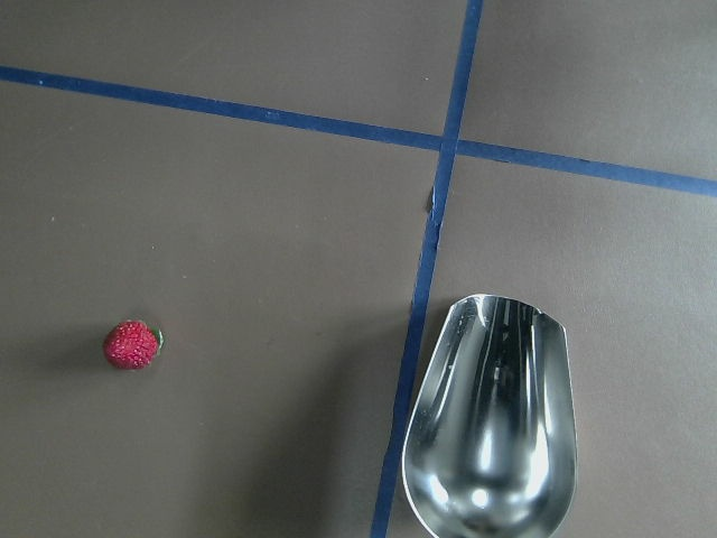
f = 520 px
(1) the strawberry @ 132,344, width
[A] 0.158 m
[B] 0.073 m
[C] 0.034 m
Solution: [C]
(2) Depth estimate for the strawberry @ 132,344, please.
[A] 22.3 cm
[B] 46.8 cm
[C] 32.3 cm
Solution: [C]
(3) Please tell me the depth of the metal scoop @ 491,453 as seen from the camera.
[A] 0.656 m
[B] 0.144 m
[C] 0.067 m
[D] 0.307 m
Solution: [D]
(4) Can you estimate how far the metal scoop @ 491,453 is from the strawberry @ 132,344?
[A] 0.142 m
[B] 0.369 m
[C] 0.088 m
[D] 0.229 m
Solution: [D]
